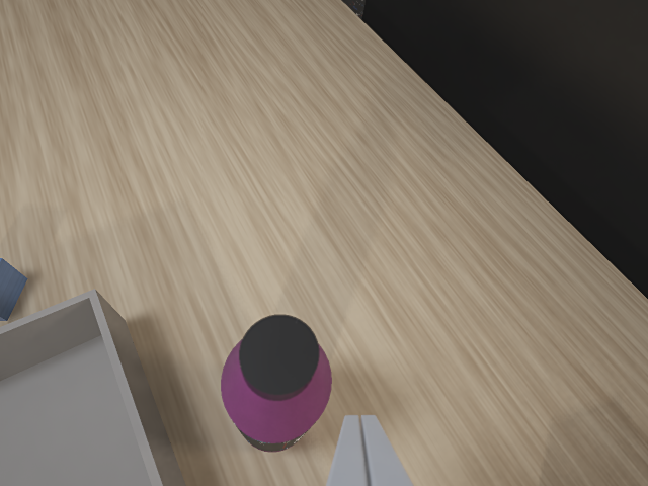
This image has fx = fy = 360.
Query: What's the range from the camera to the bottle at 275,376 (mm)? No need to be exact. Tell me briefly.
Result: Depth: 132 mm.
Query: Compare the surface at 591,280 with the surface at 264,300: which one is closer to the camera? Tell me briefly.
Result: The surface at 264,300 is nearer the lens.
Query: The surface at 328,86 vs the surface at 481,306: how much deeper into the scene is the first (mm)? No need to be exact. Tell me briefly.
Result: The surface at 328,86 is farther by 143 mm.
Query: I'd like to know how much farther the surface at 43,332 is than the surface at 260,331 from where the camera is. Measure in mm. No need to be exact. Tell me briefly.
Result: Roughly 92 mm farther from the camera.
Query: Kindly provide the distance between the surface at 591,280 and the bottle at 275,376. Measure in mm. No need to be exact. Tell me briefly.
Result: Approximately 361 mm.
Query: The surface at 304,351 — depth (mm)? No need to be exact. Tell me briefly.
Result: 138 mm.
